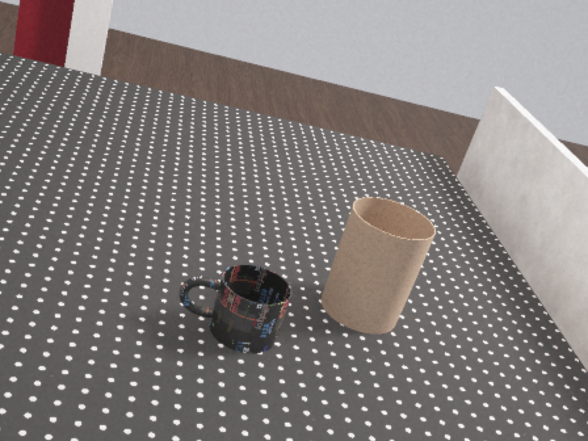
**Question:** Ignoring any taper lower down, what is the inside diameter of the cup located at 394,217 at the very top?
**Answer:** Roughly 9.6 cm.

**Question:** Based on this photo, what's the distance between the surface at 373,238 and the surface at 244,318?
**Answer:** Roughly 17.4 cm.

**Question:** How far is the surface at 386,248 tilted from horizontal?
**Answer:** Roughly 90 deg.

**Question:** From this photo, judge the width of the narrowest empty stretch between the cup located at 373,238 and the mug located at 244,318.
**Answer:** Roughly 8.8 cm.

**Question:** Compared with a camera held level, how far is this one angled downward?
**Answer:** Roughly 25 deg.

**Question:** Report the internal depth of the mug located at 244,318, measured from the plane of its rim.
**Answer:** Roughly 5.8 cm.

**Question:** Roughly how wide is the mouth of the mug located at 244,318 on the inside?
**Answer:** Roughly 7.2 cm.

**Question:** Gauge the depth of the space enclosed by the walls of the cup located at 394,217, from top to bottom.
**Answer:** Roughly 12.6 cm.

